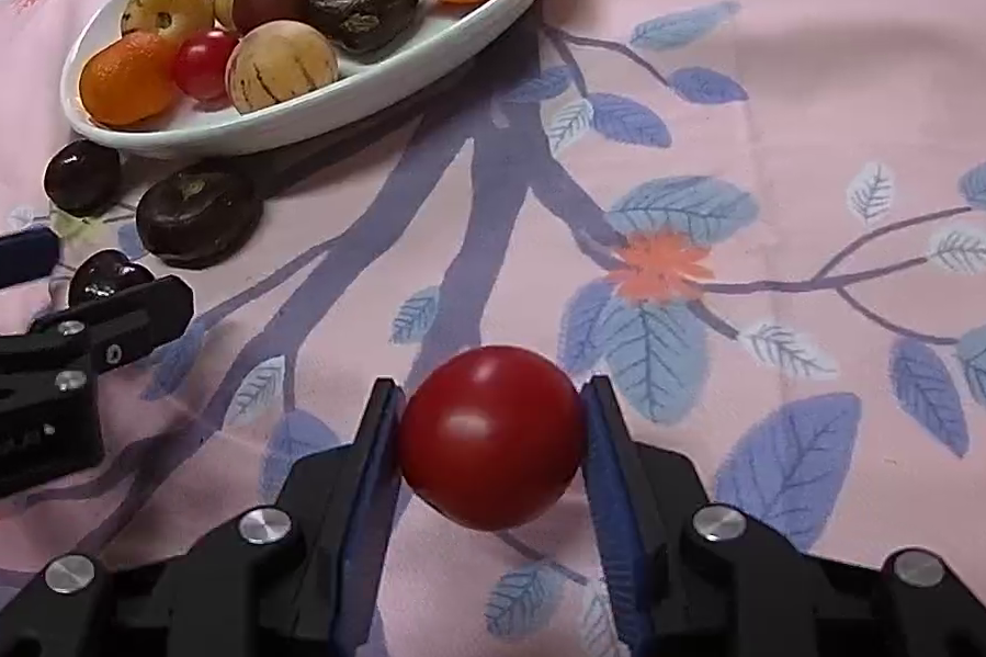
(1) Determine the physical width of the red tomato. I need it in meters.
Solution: Around 0.033 m.
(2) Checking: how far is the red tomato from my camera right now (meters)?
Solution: Around 0.106 m.
